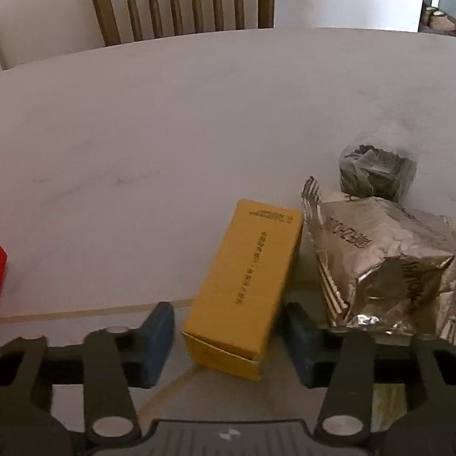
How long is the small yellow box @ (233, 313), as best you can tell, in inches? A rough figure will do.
3 in
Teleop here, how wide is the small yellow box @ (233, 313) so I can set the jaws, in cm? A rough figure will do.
3 cm
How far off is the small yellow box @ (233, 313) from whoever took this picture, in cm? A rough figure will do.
13 cm
